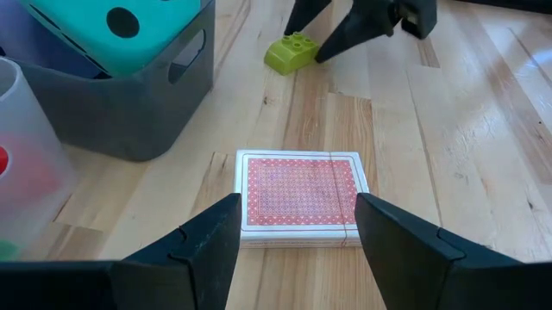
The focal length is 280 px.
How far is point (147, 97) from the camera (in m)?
0.170
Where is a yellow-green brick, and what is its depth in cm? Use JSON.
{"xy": [291, 52], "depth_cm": 28.6}
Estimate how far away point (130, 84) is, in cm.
15.5
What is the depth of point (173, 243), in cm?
6.6
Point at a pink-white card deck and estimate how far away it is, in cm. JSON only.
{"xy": [299, 186], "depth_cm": 18.8}
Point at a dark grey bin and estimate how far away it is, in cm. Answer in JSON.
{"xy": [119, 116], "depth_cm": 16.8}
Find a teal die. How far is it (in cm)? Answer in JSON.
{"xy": [119, 31], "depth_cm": 15.8}
